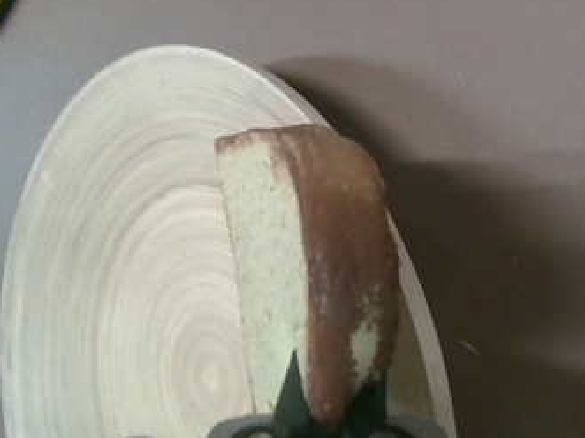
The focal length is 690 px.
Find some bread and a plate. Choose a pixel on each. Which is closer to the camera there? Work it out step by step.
Bread: at (303, 188), depth: about 13.5 cm
Plate: at (122, 347), depth: about 35.2 cm
Depths: 13.5 < 35.2
Closer: bread
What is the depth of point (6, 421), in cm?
37.0
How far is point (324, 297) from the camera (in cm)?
12.5
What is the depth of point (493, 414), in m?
0.236
